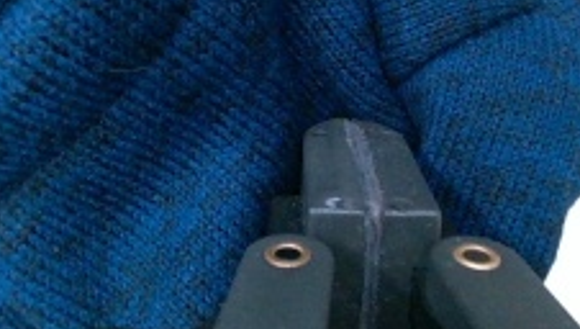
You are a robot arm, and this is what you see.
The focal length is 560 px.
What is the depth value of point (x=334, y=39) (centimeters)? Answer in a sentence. From the viewpoint of this photo, point (x=334, y=39) is 10.5 cm away.
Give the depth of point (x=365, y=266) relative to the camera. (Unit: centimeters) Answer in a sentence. Point (x=365, y=266) is at a depth of 8.1 cm.
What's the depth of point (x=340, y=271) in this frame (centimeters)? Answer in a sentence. The z-distance from the camera to point (x=340, y=271) is 8.1 cm.
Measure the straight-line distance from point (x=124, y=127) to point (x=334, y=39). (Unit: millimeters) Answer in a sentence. From point (x=124, y=127) to point (x=334, y=39) it is 42 mm.
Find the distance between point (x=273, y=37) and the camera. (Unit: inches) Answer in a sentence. Point (x=273, y=37) has a depth from the camera of 4.2 in.
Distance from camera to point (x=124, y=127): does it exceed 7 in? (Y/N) N
